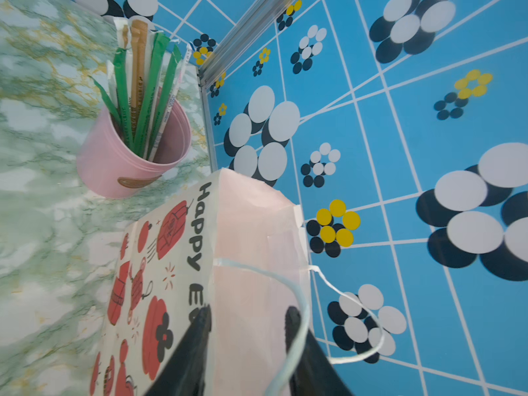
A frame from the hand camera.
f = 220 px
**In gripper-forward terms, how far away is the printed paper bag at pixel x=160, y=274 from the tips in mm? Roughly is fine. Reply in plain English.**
Close to 88 mm.

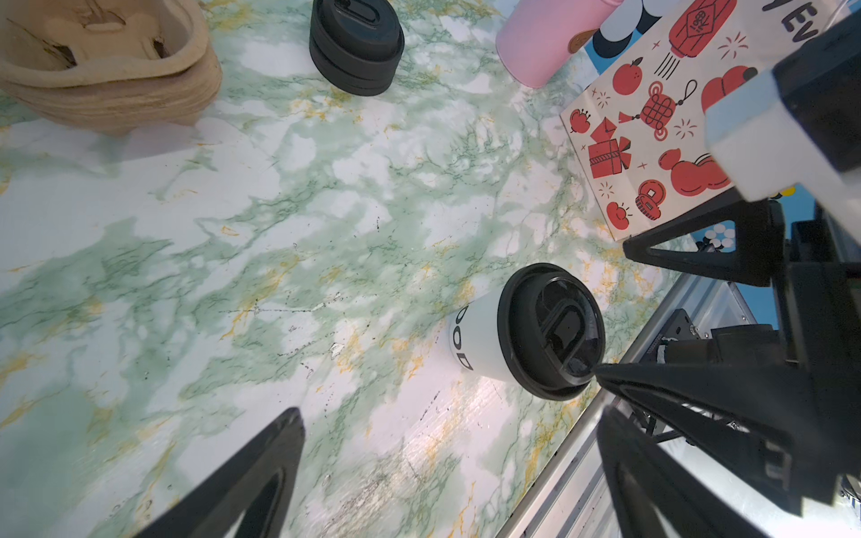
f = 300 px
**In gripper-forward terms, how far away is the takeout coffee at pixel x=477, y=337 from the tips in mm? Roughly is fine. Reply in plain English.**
Close to 118 mm.

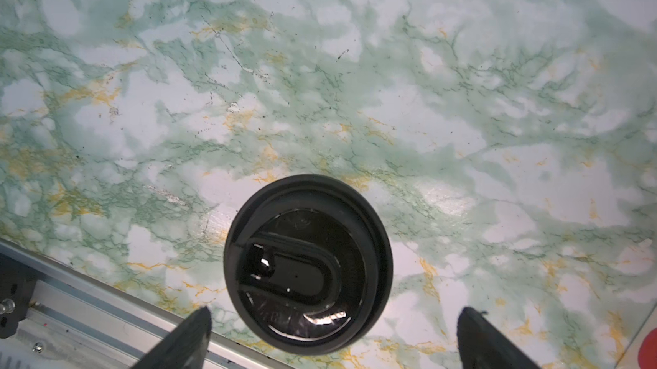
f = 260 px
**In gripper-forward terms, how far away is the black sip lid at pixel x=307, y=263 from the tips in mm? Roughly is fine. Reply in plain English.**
Close to 28 mm.

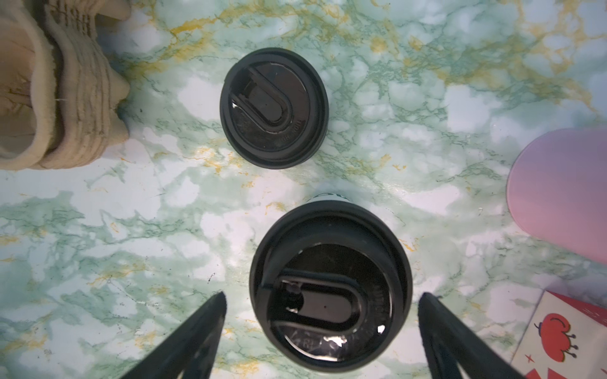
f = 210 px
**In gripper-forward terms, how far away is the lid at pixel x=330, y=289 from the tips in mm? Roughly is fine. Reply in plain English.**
Close to 8 mm.

